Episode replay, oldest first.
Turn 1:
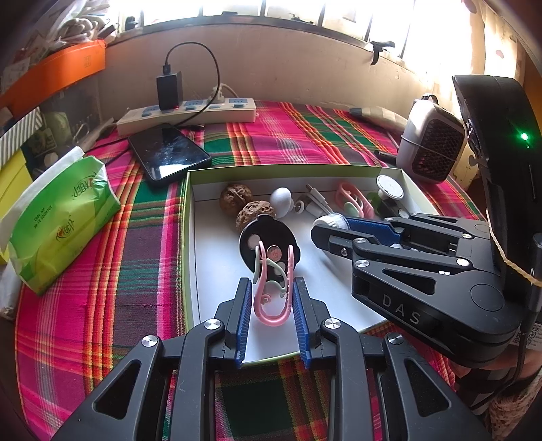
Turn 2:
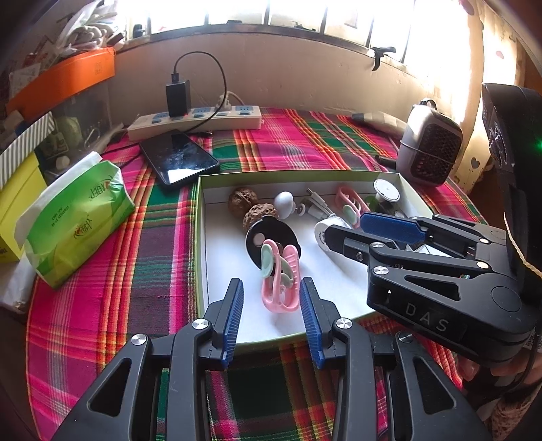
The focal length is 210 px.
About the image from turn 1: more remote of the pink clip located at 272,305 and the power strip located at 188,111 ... the power strip
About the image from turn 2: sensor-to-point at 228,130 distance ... 32 centimeters
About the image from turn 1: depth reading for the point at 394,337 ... 6 centimeters
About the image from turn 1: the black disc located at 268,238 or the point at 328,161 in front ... the black disc located at 268,238
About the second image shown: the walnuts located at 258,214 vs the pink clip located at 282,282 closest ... the pink clip
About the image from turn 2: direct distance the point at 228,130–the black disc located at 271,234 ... 25 centimeters
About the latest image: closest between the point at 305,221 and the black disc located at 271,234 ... the black disc located at 271,234
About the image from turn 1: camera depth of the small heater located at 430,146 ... 22 centimeters
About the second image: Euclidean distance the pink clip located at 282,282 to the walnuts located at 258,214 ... 6 centimeters
